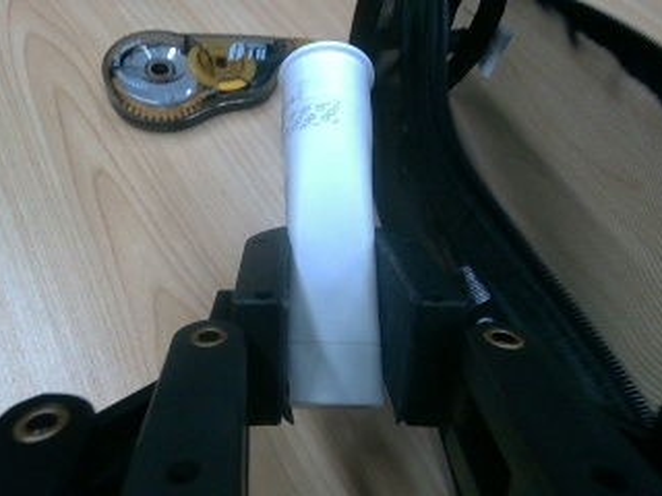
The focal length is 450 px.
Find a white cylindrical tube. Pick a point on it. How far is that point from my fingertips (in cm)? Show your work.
Where the fingertips would meet: pixel (320, 273), depth ≈ 11.2 cm
White cylindrical tube: pixel (325, 73), depth ≈ 11.7 cm
Forward = object depth - fingertip depth = 11.7 - 11.2 = 0.5 cm
Right of the fingertips ≈ 0.2 cm
Down from the fingertips ≈ -5.2 cm
Straight-line distance = sqrt(forward^2 + right^2 + down^2) = sqrt(0.5^2 + 0.2^2 + (-5.2)^2) = 5.2 cm
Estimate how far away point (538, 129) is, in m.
0.229
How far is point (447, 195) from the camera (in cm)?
10.7
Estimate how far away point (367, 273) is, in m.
0.097
